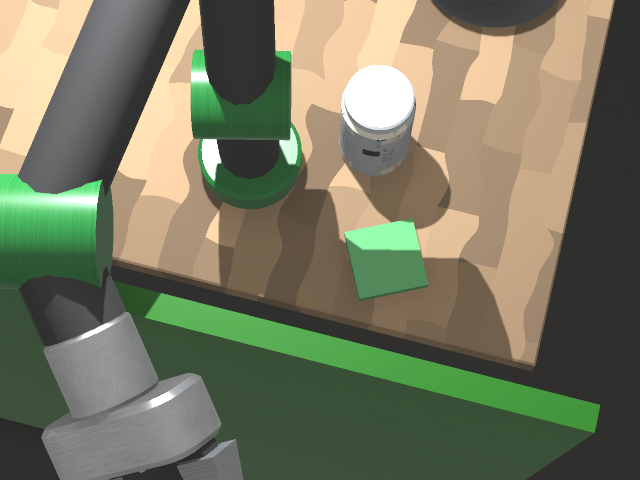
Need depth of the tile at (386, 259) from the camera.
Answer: 131 cm
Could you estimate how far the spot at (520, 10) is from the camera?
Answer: 138 cm
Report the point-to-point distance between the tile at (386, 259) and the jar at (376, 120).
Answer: 15 cm
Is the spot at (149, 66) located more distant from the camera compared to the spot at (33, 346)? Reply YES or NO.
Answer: NO
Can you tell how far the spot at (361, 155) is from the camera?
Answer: 128 cm
